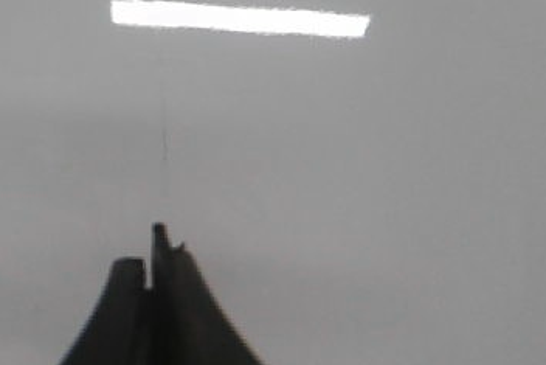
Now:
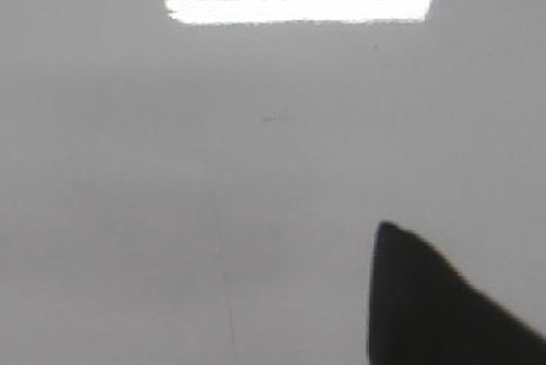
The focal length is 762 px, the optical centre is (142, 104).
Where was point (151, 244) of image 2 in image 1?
[81, 44]
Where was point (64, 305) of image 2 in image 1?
out of view
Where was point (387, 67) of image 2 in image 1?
out of view
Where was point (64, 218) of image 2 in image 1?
out of view
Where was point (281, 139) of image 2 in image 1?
out of view
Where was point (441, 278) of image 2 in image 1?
on the gripper
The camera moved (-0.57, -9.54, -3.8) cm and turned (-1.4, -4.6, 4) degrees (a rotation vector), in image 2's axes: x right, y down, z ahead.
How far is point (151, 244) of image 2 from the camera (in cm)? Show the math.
In image 1: (81, 44)
Lens distortion: small
Corrected for the turn = (81, 44) rotated by (1.4, 4.6, -4) degrees = (138, 28)
Parallax in y = 28 - 244 = -216 px
Pixels from centre = 28 - 104 = -76 px
Depth = (focal length * move down - pixels from centre * move ahead) / parallax = (762 * (-9.54) - (-76) * (-3.8)) / (-216) = (-7269.48 - 288.8) / (-216) = -7558.28 / (-216) = 35.0 cm
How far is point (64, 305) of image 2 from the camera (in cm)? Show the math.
In image 1: out of view, so can't triangulate
Estimated depth: about 35.6 cm
